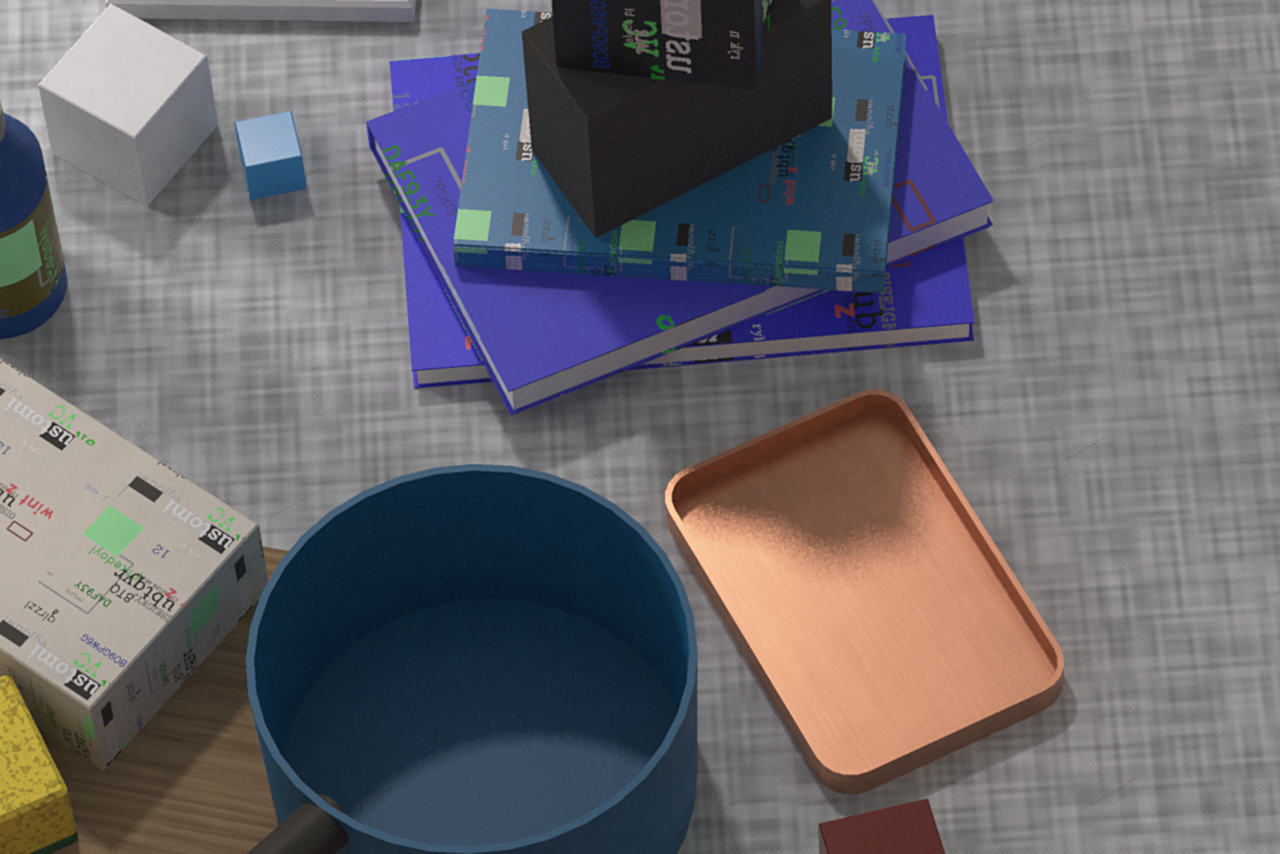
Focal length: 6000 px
distance camera the tray near x=864, y=591
[feet] Format: JSON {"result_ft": 7.8}
So how far away from us is the block near x=270, y=155 in this picture (feet)? Format: JSON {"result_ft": 8.1}
Along the viewing direction, how far away is the box near x=668, y=124 (feet)? Format: JSON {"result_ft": 7.8}
the depth at the surface at x=789, y=46 (feet)? Format: JSON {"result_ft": 7.8}
i need the depth for the pot near x=476, y=674
[feet] Format: JSON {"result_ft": 7.7}
Work out how far the surface at x=53, y=665 is from the camera's viewpoint. [feet] Format: JSON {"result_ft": 7.6}
Depth of the surface at x=28, y=567 from the viewer (feet)? Format: JSON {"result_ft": 7.7}
